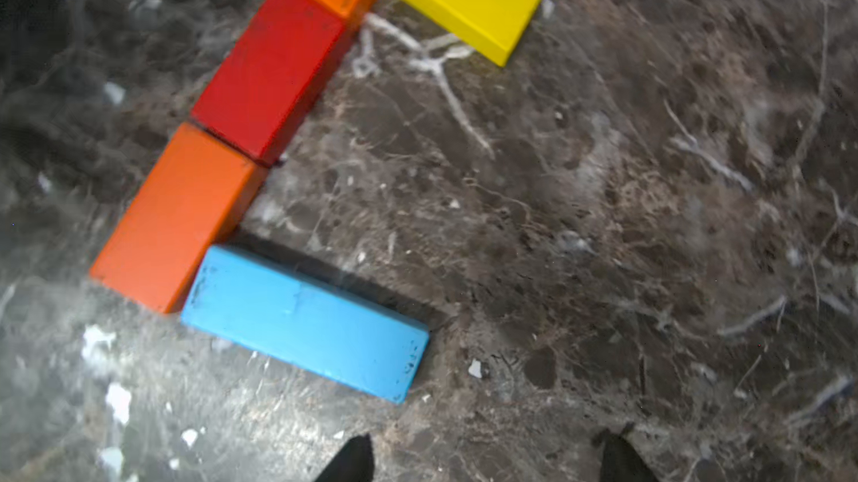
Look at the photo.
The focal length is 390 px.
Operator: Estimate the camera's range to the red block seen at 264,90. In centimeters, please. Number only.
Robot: 14.6
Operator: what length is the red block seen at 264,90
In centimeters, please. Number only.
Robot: 6.1
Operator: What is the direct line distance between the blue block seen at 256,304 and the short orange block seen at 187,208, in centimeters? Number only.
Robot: 4.1
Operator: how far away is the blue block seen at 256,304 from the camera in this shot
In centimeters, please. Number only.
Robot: 14.5
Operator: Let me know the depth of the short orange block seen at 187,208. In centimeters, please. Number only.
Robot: 14.2
